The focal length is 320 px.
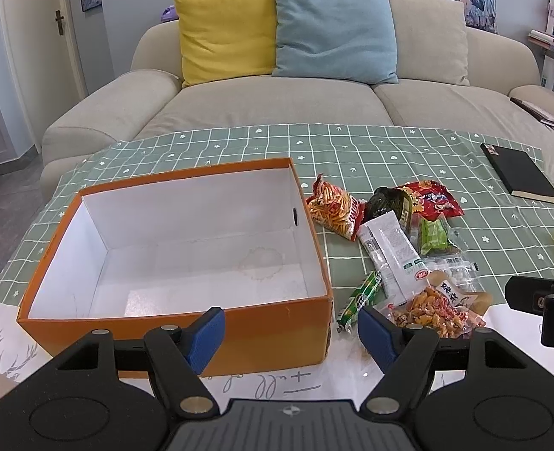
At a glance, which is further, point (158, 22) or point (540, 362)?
point (158, 22)

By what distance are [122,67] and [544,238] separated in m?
1.846

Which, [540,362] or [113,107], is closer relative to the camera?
[540,362]

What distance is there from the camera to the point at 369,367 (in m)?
0.293

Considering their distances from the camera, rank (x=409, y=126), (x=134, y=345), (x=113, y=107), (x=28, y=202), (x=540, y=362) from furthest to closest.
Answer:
(x=28, y=202) > (x=113, y=107) > (x=409, y=126) > (x=540, y=362) > (x=134, y=345)

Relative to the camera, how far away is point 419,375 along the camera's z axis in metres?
0.066

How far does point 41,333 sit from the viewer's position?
0.230 metres

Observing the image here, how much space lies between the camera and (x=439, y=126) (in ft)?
2.421

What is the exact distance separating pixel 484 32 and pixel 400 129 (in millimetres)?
1004

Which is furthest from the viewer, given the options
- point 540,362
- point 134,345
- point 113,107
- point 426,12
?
point 426,12

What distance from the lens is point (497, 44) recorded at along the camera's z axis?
3.395 feet

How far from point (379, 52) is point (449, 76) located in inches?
13.12

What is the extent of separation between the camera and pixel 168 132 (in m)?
0.775

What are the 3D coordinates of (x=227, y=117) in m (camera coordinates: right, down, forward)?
(-0.131, -0.284, 0.796)

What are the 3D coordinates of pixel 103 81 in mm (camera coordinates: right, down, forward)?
(-1551, -1287, 2310)

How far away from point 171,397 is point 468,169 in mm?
683

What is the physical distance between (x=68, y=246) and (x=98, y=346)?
1.065 ft

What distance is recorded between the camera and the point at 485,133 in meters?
0.716

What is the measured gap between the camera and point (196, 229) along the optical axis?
438 mm

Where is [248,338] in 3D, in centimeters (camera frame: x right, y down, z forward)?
(-2.4, 9.3, 25.0)

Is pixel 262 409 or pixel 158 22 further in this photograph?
pixel 158 22

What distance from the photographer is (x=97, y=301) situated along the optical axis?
371mm

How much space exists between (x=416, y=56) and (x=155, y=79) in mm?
1007
